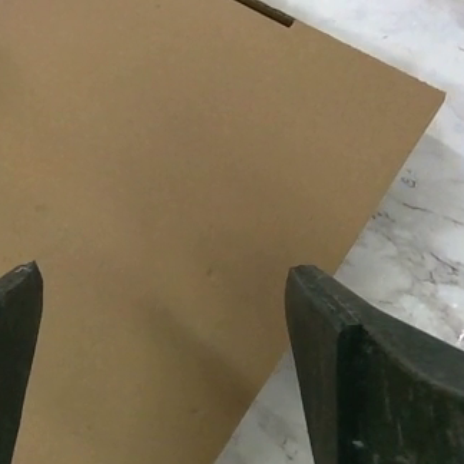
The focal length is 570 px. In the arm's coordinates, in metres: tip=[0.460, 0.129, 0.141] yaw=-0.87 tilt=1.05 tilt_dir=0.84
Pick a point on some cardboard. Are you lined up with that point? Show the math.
Cardboard: pixel (139, 131)
Going straight down, the gripper lands at: (206, 279)
Error right in the image ≈ -0.025 m
Error up in the image ≈ 0.058 m
Image right, in the arm's axes = (cos(yaw), sin(yaw)) = (cos(-0.87), sin(-0.87)) = (0.645, -0.764)
Image up, in the arm's axes = (-sin(yaw), cos(yaw)) = (0.764, 0.645)
Move = error right * image right + error up * image up = -0.025 * (0.645, -0.764) + 0.058 * (0.764, 0.645) = (0.028, 0.057) m
New position = tip + move = (0.460, 0.129) + (0.028, 0.057) = (0.488, 0.186) m
Length of the move = sqrt(0.028^2 + 0.057^2) = 0.064 m
Lined up (within 0.02 m)? 0.064 >= 0.02, so no
